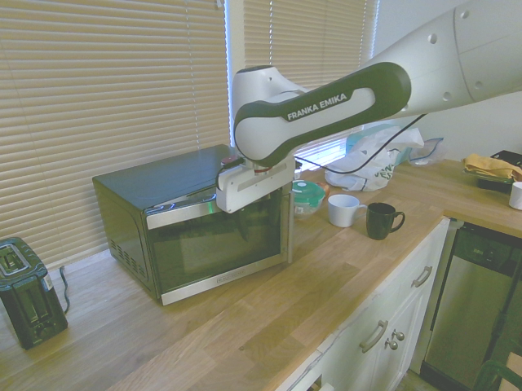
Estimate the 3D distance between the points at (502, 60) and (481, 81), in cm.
2.6
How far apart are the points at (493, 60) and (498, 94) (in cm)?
5.0
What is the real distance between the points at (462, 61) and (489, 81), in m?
0.036
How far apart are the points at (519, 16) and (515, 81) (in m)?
0.063
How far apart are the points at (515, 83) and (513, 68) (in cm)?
2.3
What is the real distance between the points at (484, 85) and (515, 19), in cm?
6.4
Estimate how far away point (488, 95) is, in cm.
36.5
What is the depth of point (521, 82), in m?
0.341
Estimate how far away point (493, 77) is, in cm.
33.9
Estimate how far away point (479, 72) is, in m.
0.340
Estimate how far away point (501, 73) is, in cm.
33.4
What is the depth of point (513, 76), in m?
0.334
